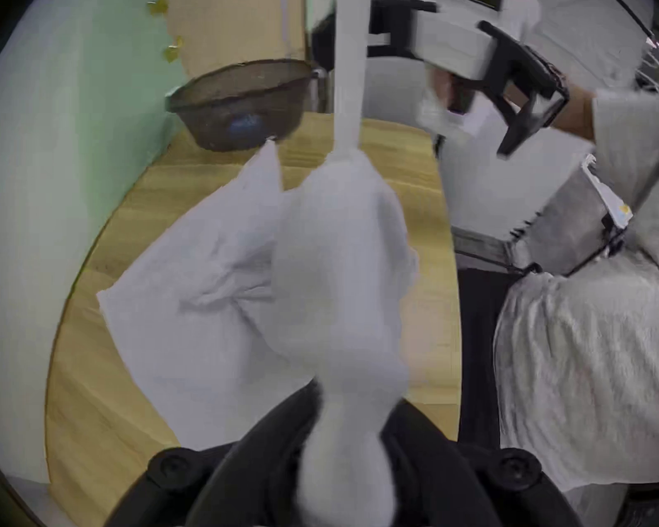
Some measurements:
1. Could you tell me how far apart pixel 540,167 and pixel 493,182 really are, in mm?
253 mm
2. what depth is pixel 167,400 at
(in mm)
221 mm
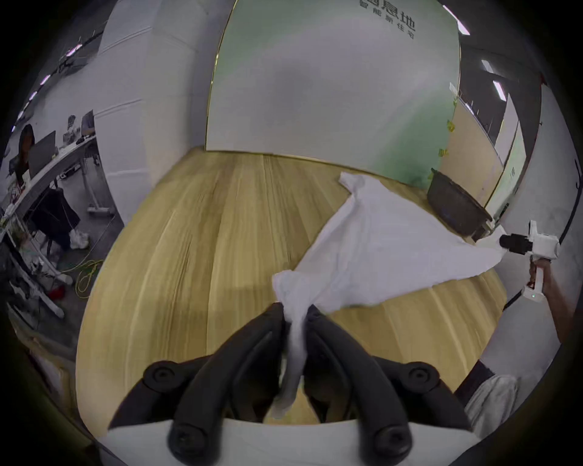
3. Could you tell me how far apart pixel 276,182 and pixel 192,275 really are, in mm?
283 mm
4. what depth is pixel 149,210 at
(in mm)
255 mm
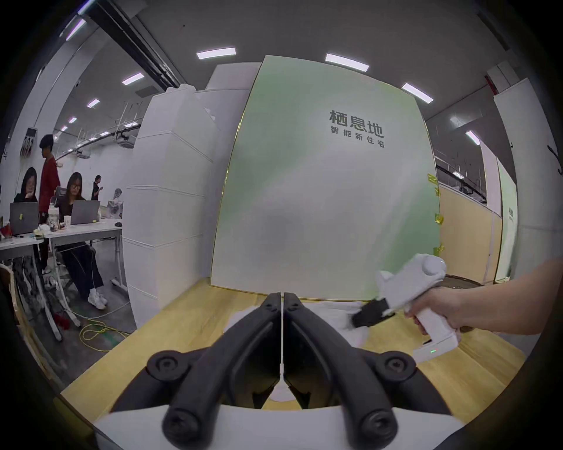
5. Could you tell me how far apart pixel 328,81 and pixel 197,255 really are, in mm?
1112 mm
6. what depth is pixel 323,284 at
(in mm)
640 mm
